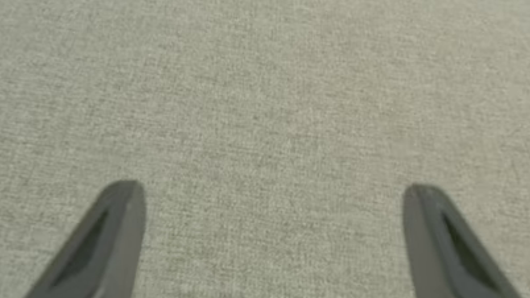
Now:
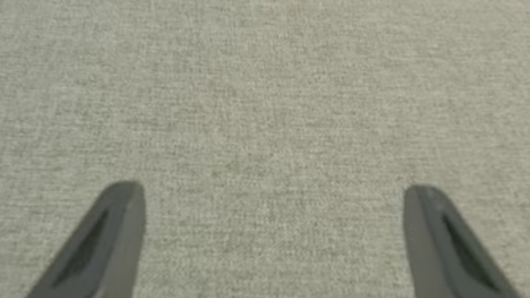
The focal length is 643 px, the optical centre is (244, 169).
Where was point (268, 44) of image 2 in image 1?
[304, 37]
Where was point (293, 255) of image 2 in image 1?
[304, 176]
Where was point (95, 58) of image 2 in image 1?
[173, 32]
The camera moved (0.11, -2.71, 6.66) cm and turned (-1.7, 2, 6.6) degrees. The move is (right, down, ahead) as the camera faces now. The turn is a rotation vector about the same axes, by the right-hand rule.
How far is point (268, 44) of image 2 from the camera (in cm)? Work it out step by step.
Same point in image 1: (304, 37)
Lens distortion: small
Corrected for the turn = (304, 37) rotated by (1.7, -2, -6.6) degrees = (265, 13)
Shift in y = 13 - 44 = -31 px
Pixels from centre = 13 - 169 = -156 px
Depth = (focal length * move down - pixels from centre * move ahead) / shift = (643 * (-2.71) - (-156) * 6.66) / (-31) = (-1742.53 - (-1038.96)) / (-31) = -703.57 / (-31) = 22.7 cm
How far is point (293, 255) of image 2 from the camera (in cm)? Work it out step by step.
Same point in image 1: (304, 176)
Lens distortion: small
Corrected for the turn = (304, 176) rotated by (1.7, -2, -6.6) degrees = (281, 151)
Shift in y = 151 - 255 = -104 px
Pixels from centre = 151 - 169 = -18 px
Depth = (focal length * move down - pixels from centre * move ahead) / shift = (643 * (-2.71) - (-18) * 6.66) / (-104) = (-1742.53 - (-119.88)) / (-104) = -1622.65 / (-104) = 15.6 cm
